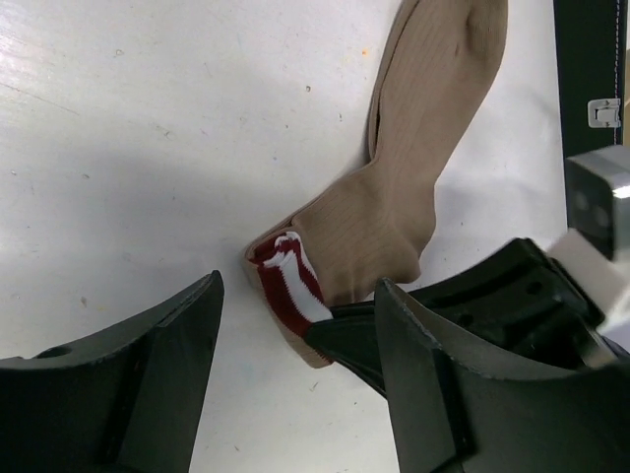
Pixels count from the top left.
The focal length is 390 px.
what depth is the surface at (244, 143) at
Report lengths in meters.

0.183 metres

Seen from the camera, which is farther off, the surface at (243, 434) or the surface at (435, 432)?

the surface at (243, 434)

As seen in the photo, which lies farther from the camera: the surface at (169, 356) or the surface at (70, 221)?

the surface at (70, 221)

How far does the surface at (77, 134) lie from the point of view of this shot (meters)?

0.142 metres

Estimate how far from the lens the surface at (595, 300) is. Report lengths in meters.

0.171 metres

